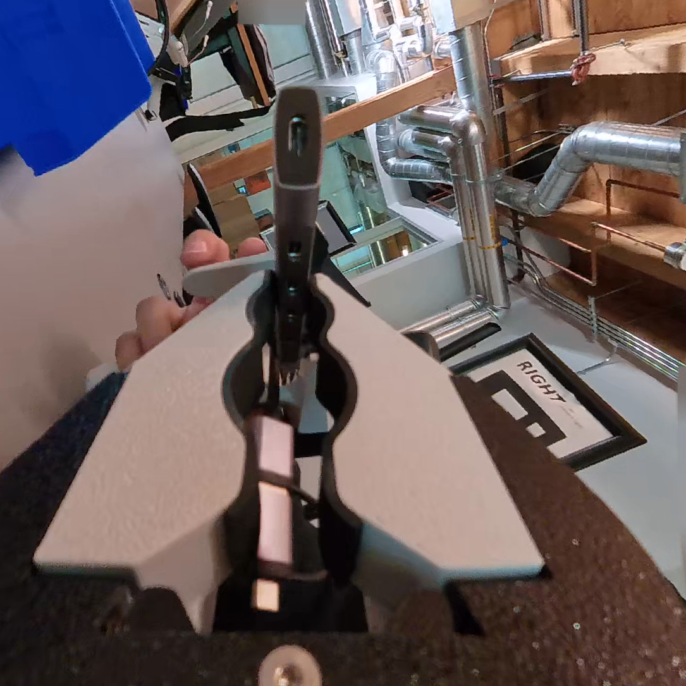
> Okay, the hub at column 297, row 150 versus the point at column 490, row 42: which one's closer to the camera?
hub at column 297, row 150
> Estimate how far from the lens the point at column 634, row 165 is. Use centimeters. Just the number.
261.6
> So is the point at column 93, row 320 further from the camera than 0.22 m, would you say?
Yes
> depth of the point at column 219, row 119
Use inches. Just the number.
116.9
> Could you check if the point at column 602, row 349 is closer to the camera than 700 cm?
Yes
